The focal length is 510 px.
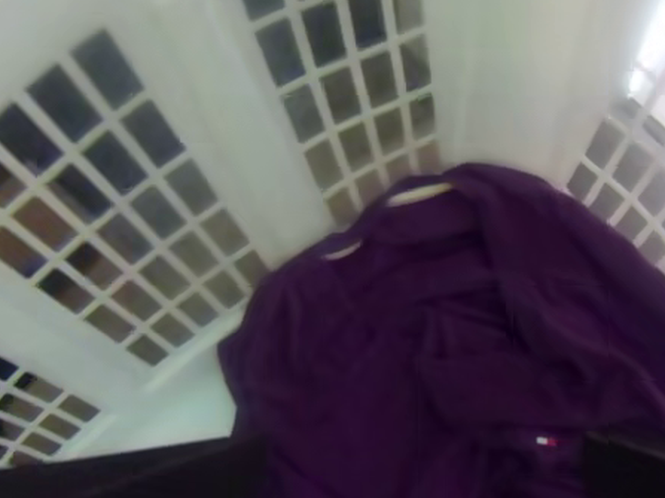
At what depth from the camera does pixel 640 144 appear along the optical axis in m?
0.235

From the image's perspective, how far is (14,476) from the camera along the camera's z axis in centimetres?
5.6

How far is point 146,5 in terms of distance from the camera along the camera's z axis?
0.540 feet

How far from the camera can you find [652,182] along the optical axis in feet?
0.781

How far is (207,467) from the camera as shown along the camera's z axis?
7.9 cm

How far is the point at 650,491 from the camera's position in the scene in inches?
2.58

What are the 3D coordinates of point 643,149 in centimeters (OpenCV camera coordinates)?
(16.1, -5.8, 23.4)

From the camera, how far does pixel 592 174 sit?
0.900 ft

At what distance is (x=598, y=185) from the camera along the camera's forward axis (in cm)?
27.3

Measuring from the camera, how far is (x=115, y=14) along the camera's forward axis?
0.529 ft
